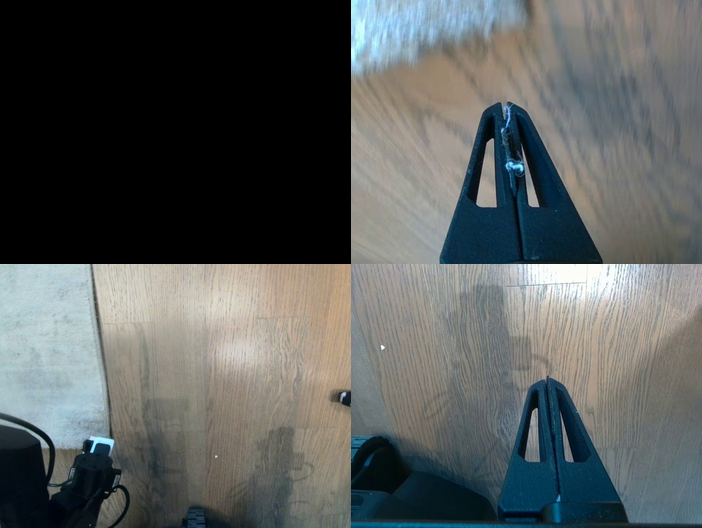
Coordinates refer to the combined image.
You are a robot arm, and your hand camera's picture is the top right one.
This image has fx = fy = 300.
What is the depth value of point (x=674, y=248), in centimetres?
32.4 centimetres
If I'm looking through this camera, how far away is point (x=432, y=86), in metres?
0.181 metres
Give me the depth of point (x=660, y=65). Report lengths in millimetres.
158 millimetres
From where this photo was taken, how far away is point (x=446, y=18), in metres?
0.144 metres
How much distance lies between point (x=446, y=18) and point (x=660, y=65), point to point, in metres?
0.107 metres
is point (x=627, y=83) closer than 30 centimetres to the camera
yes
